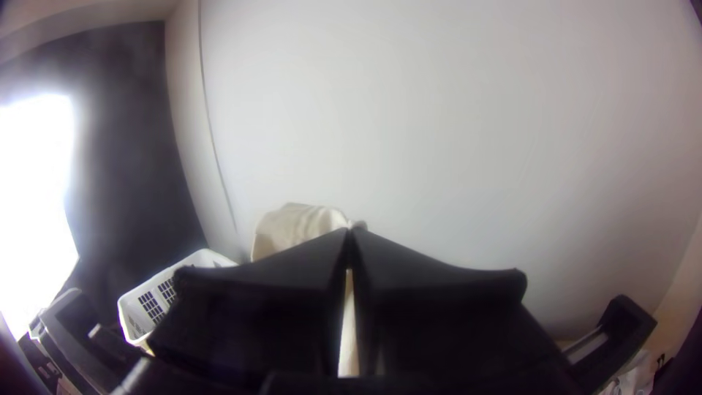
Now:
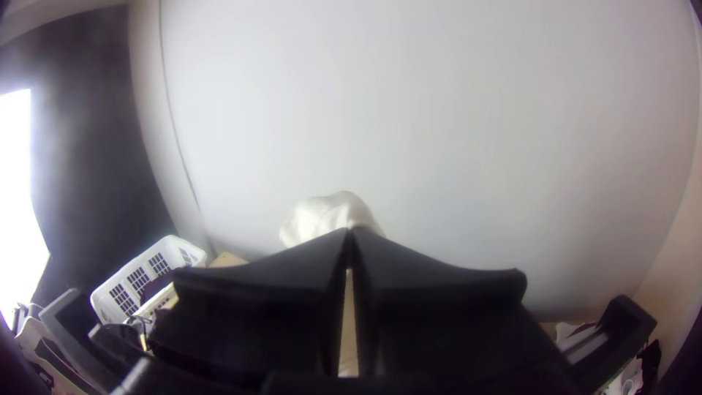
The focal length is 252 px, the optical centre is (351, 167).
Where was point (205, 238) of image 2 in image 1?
[239, 252]
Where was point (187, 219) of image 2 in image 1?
[221, 233]
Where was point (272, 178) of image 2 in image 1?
[314, 198]
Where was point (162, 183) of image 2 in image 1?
[197, 196]
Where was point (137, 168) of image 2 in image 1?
[171, 180]
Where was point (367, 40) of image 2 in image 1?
[411, 73]
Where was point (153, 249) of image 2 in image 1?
[186, 261]
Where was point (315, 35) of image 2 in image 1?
[361, 65]
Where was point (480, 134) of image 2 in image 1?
[513, 163]
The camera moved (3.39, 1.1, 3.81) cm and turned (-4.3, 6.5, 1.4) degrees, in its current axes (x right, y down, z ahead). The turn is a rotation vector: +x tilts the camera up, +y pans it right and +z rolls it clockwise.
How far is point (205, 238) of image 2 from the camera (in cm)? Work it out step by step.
In image 1: (239, 252)
Lens distortion: too large to triangulate
Depth by eye ≈ 112.0 cm
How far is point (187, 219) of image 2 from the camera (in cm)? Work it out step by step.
In image 1: (221, 233)
Lens distortion: too large to triangulate
Depth by eye ≈ 116.4 cm
